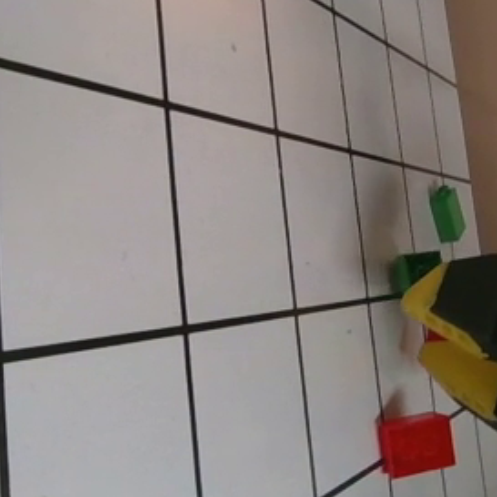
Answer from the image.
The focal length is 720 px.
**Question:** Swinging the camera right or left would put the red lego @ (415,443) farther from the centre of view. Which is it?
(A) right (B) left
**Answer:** B

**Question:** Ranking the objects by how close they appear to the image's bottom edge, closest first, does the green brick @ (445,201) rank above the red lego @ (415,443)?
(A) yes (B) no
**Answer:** B

